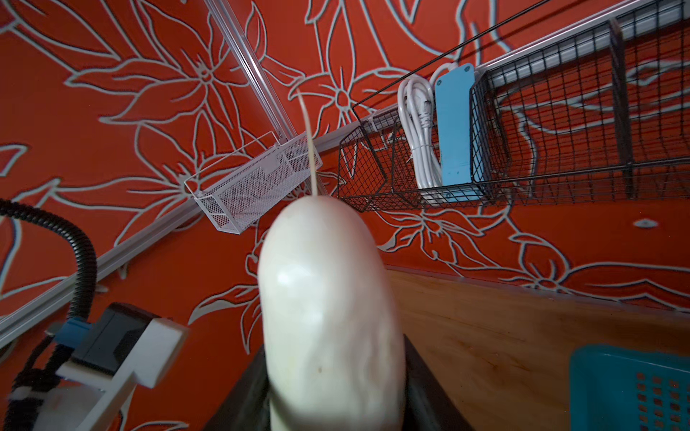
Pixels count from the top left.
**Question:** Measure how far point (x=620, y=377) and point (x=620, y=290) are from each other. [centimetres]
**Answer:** The distance of point (x=620, y=377) from point (x=620, y=290) is about 20.1 centimetres.

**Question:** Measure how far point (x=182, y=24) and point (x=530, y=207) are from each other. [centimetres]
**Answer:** The distance of point (x=182, y=24) from point (x=530, y=207) is about 79.1 centimetres.

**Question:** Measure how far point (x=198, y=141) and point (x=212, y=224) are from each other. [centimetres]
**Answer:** The distance of point (x=198, y=141) from point (x=212, y=224) is about 18.2 centimetres.

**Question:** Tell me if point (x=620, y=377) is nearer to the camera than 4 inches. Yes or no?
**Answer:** No.

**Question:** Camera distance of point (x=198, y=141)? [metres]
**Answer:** Point (x=198, y=141) appears at a camera distance of 0.556 metres.

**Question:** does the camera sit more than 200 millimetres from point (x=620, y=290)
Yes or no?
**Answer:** Yes.

